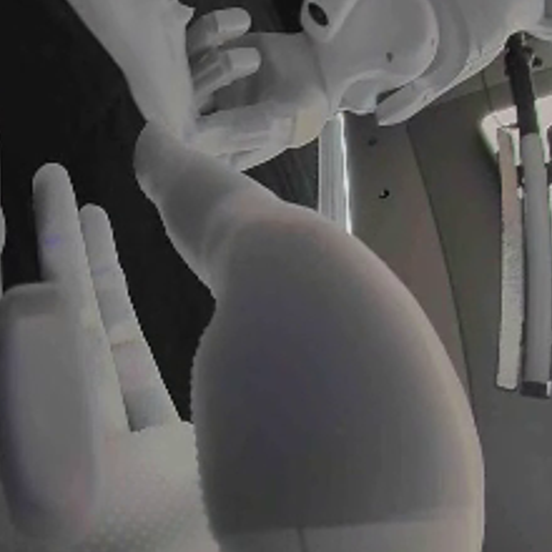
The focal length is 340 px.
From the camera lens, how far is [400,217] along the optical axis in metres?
1.998

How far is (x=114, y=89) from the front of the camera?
0.696 m

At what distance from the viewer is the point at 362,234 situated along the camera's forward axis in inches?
81.03

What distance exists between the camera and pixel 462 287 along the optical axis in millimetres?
1635

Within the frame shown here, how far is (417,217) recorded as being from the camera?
1.947 meters

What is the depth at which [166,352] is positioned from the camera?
2.626ft
